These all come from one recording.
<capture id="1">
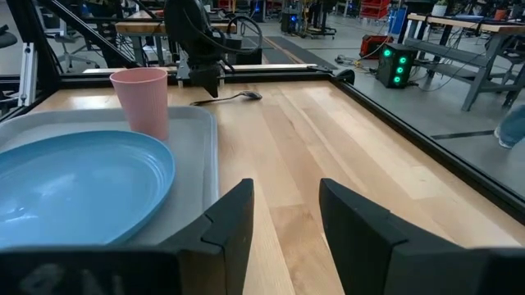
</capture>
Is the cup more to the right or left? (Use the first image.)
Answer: left
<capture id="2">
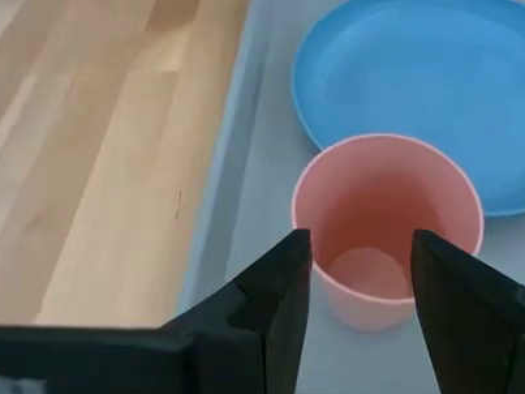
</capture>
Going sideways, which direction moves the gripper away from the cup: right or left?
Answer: left
